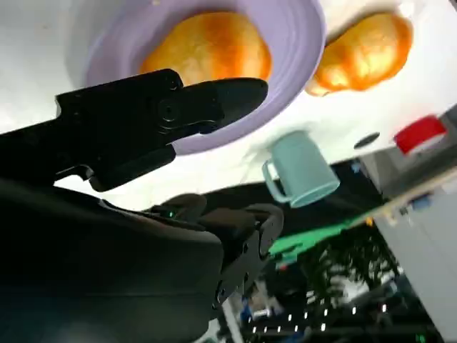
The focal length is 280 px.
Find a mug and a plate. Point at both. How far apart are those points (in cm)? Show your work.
Mug: pixel (300, 172), depth ≈ 39.7 cm
Plate: pixel (303, 43), depth ≈ 23.8 cm
Difference across the image ≈ 11.6 cm
Depth difference = 39.7 - 23.8 = 15.9 cm
Total distance = sqrt(difference across the image^2 + depth difference^2) = sqrt(11.6^2 + 15.9^2) = 19.7 cm
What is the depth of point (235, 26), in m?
0.180
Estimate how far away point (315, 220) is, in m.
0.908
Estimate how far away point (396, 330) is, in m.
3.788
